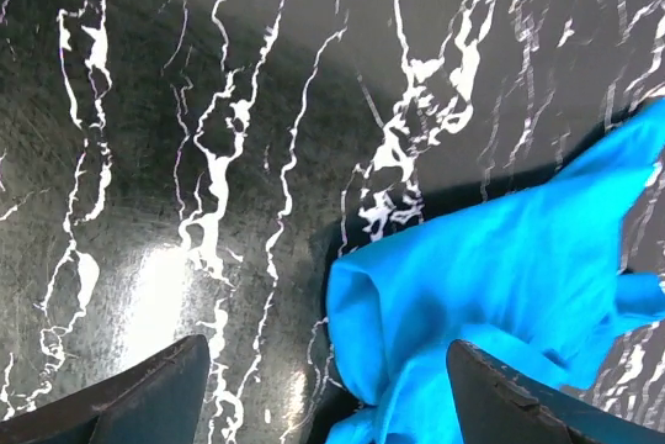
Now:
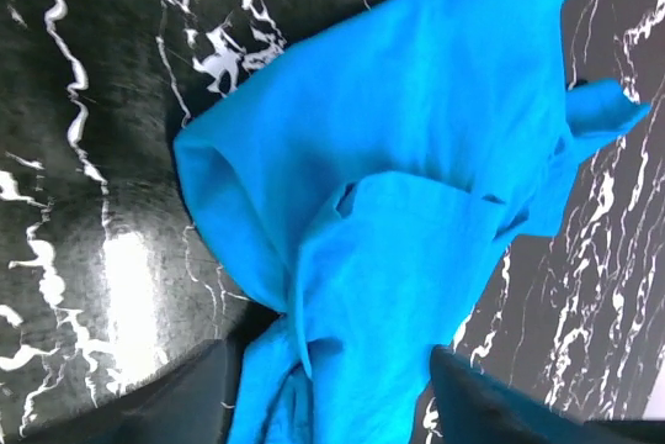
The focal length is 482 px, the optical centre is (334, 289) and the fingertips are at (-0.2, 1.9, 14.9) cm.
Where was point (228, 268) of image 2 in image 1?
[338, 360]
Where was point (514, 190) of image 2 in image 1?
[562, 347]
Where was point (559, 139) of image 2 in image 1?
[606, 315]
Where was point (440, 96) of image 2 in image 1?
[524, 269]
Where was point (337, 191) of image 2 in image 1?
[445, 328]
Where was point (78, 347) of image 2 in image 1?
[215, 394]
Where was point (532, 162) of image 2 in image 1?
[580, 328]
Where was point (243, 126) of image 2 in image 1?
[392, 266]
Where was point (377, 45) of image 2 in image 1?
[490, 226]
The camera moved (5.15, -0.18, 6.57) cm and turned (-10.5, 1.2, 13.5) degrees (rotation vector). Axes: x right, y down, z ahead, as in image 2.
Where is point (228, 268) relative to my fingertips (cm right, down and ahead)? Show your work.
Match in image 1: (338, 360)
Lens distortion: small
With the camera's turn undone = (338, 360) rotated by (10.5, -1.2, -13.5) degrees = (334, 270)
Disparity in x = 334 − 228 = 106 px
Pixels from centre = 334 − 334 = 0 px
Depth = (focal length × move right − pixels from centre × move ahead) / disparity = (482 × 5.15 − 0 × 6.57) / 106 = (2482.3 − 0) / 106 = 2482.3 / 106 = 23.4 cm
Right of the camera = (x − centre x) × depth / focal length = (228 − 334) × 23.4 / 482 = -5.1 cm
Down from the camera = (y − centre y) × depth / focal length = (268 − 289) × 23.4 / 482 = -1.0 cm
Offset = (right, down, depth) − fingertips = (-5.1, -1.0, 23.4) − (-0.2, 1.9, 14.9) = (-4.9, -2.9, 8.5) cm
Would the fingertips close on that exact spot? no
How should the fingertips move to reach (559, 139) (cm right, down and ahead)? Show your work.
Match in image 1: (606, 315)
Lens distortion: small
With the camera's turn undone = (606, 315) rotated by (10.5, -1.2, -13.5) degrees = (586, 163)
Disparity in x = 586 − 559 = 27 px
Pixels from centre = 586 − 334 = 252 px
Depth = (focal length × move right − pixels from centre × move ahead) / disparity = (482 × 5.15 − 252 × 6.57) / 27 = (2482.3 − 1655.64) / 27 = 826.66 / 27 = 30.6 cm
Right of the camera ≈ 14.5 cm
Down from the camera ≈ -9.6 cm
Offset = (right, down, depth) − fingertips = (14.5, -9.6, 30.6) − (-0.2, 1.9, 14.9) = (14.7, -11.5, 15.7) cm
Would the fingertips close on that exact spot? no
